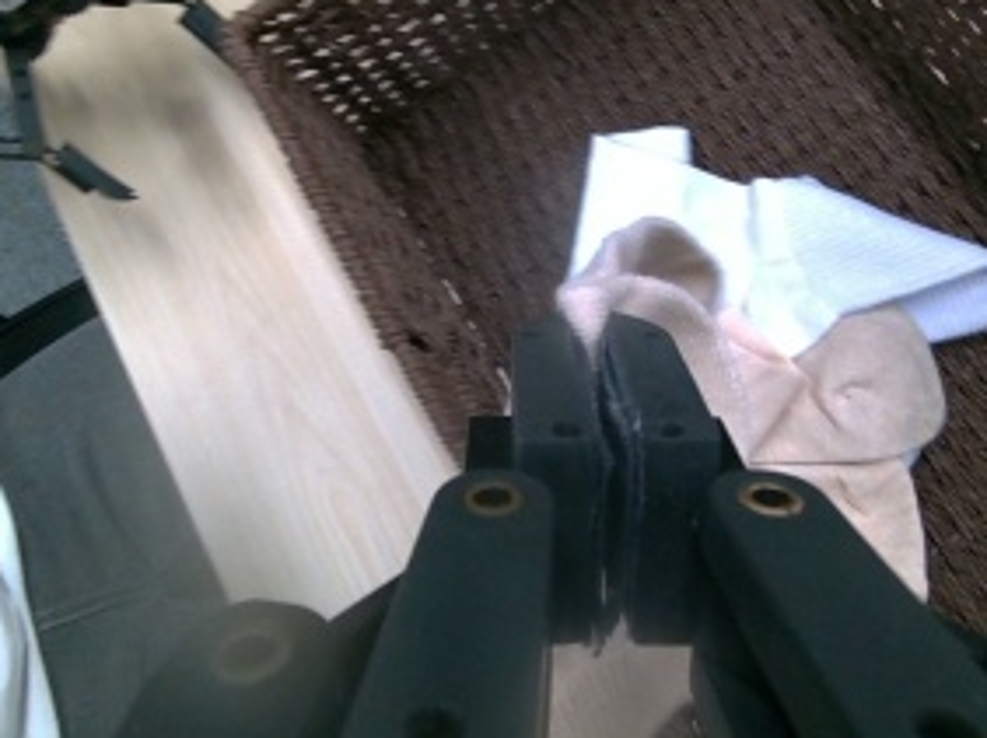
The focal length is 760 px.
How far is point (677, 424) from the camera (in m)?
0.08
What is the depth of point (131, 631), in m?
0.47
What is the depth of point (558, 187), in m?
0.38
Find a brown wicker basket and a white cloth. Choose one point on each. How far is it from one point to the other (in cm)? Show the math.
Brown wicker basket: pixel (911, 54), depth ≈ 34.6 cm
White cloth: pixel (820, 257), depth ≈ 32.7 cm
Gap in the image plane ≈ 10.7 cm
Depth gap = 34.6 - 32.7 = 1.9 cm
Total distance = sqrt(gap in the image plane^2 + depth gap^2) = sqrt(10.7^2 + 1.9^2) = 10.9 cm
